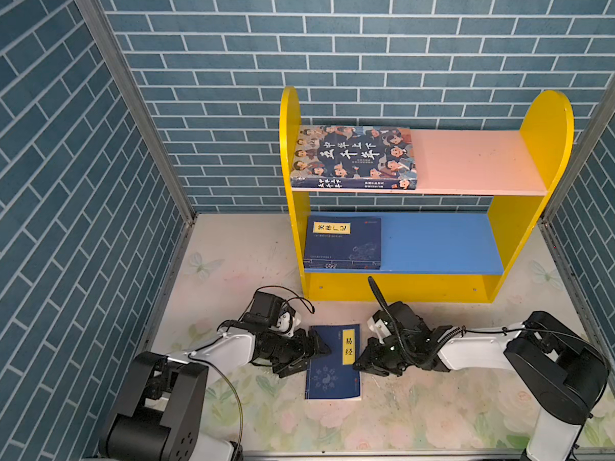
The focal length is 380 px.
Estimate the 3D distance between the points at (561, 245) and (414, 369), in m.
0.687
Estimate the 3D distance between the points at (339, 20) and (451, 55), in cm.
27.5
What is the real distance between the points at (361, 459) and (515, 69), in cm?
96.4
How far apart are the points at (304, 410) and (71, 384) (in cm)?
47.3
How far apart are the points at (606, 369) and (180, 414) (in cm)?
55.0
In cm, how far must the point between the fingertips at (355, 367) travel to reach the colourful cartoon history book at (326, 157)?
49.3
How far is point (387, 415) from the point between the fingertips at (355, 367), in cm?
12.7
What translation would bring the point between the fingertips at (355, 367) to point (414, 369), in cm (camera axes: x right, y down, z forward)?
14.3, 0.6, 0.5
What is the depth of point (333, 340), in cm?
95.5
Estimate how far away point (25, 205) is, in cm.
64.6
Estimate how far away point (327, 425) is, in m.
0.825
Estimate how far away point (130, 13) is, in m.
0.830
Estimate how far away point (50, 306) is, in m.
0.702
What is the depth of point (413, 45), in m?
0.875
